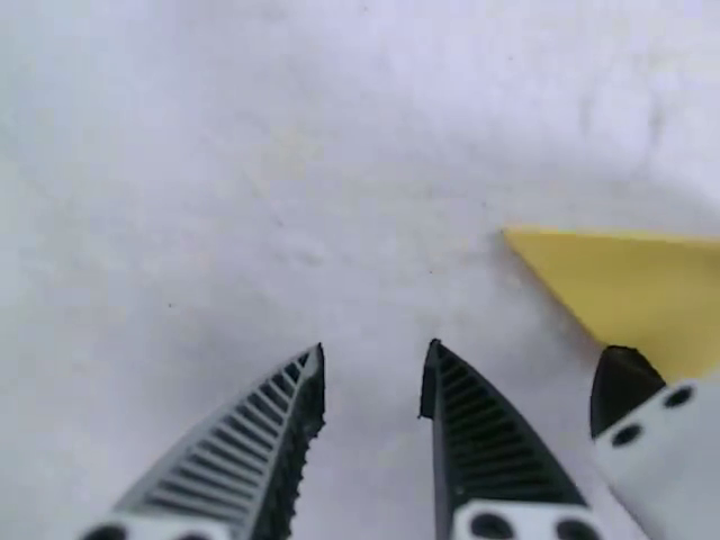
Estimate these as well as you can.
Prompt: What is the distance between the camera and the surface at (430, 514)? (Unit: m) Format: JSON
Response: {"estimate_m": 0.149}

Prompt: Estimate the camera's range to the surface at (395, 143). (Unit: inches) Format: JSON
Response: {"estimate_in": 5.6}

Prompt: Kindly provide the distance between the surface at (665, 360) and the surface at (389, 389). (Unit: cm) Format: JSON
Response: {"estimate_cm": 7.3}

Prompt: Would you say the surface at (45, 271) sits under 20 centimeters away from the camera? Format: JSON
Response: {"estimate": true}

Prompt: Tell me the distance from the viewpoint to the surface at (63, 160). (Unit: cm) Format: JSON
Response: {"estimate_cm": 14.3}

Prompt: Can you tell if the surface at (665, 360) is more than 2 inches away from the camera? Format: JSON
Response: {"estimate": true}

